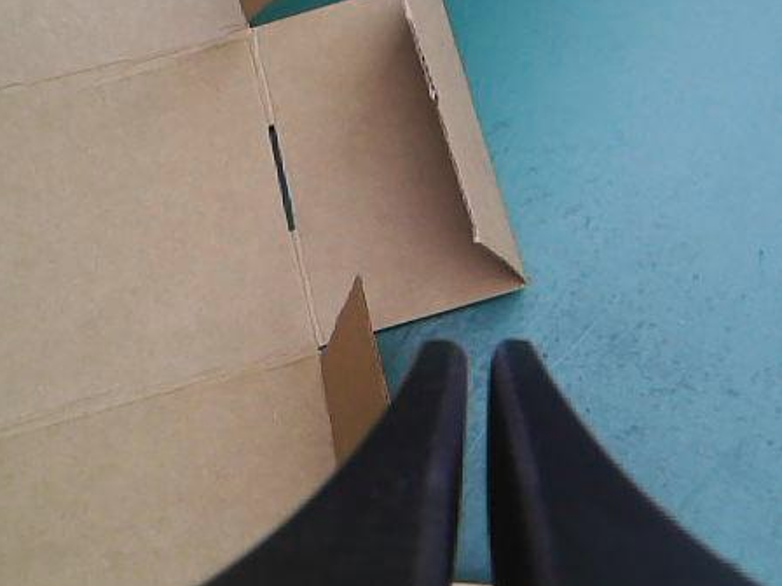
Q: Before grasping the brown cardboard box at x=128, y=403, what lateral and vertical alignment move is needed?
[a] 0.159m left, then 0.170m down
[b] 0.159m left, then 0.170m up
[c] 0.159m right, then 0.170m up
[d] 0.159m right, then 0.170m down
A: [a] 0.159m left, then 0.170m down
